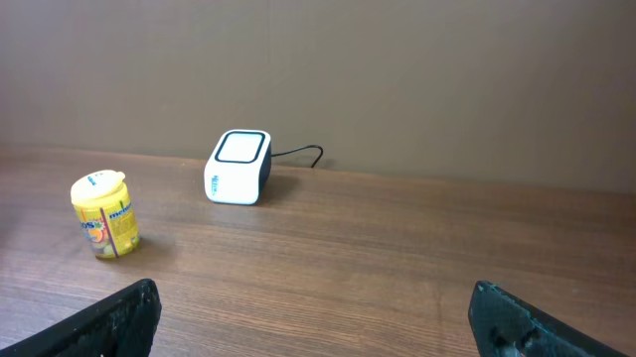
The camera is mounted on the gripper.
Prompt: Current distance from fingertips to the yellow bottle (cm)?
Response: 36.1 cm from the fingertips.

